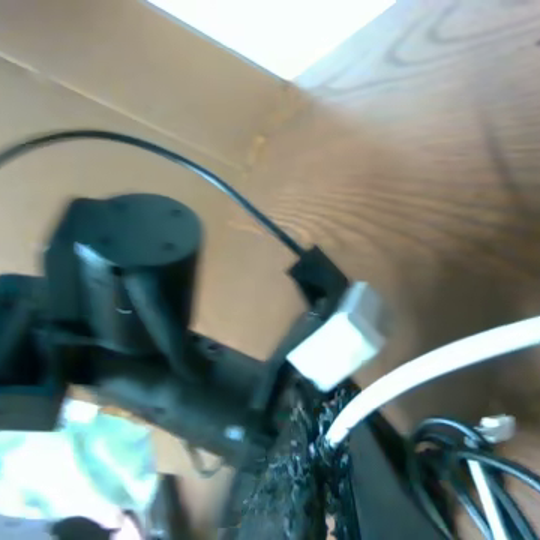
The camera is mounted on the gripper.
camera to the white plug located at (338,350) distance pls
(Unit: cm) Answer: That's 21.4 cm.
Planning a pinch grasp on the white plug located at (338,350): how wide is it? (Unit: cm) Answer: Something like 2.6 cm.
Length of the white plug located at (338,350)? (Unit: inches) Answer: Around 2.0 in long.
